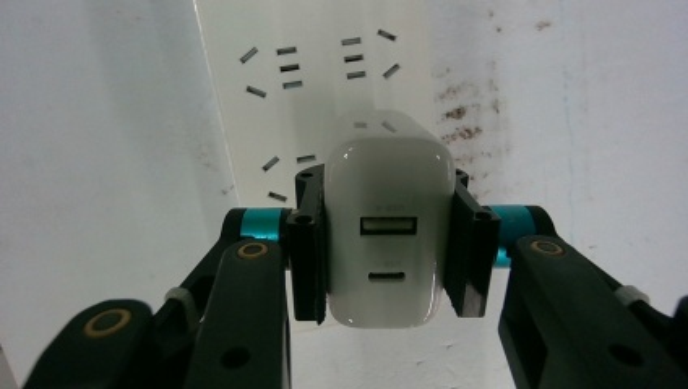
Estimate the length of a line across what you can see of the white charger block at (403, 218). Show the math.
Physical size ≈ 3.1 cm
Opposite edges: (328, 218), (450, 218)
Apparent size = 450 - 328 = 122 px
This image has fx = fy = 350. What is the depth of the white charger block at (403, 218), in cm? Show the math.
Depth = focal length × physical size / apparent size = 350 × 3.1 / 122 = 8.9 cm
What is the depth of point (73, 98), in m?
0.154
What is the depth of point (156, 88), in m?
0.157
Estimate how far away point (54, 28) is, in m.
0.148
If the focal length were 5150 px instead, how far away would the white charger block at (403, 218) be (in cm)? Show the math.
Depth = focal length × physical size / apparent size = 5150 × 3.1 / 122 = 130.9 cm
